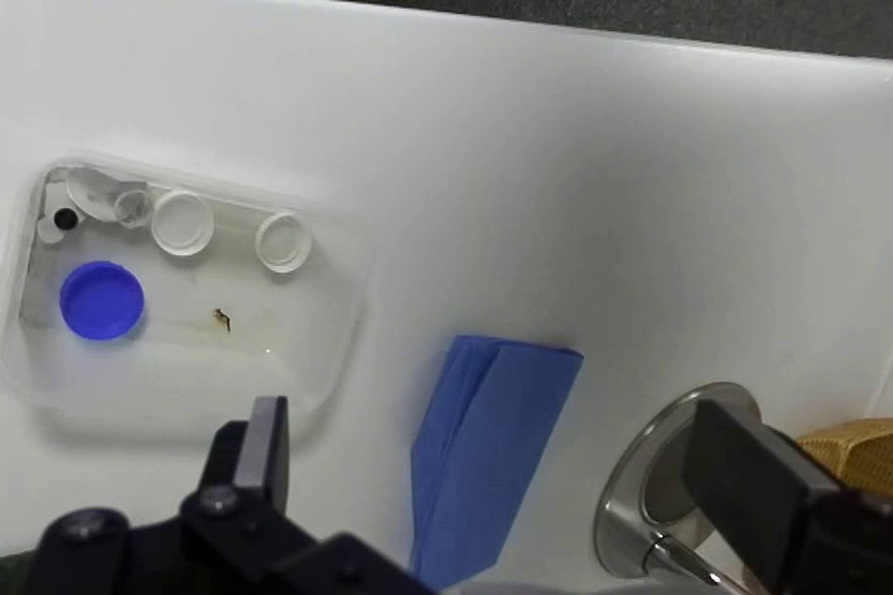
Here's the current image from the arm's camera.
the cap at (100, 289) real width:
39 millimeters
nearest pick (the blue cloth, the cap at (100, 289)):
The cap
